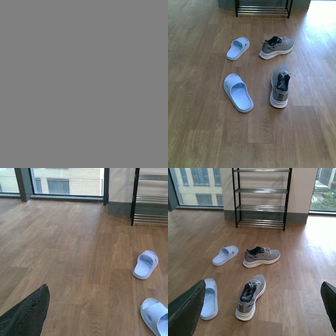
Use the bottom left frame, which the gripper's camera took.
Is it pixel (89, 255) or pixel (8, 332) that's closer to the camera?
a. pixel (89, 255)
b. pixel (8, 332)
b.
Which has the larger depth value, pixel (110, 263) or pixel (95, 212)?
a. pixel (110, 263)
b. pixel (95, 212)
b.
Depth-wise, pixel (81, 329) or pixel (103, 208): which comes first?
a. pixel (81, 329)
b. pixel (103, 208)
a.
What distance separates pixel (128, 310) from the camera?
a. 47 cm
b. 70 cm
b.
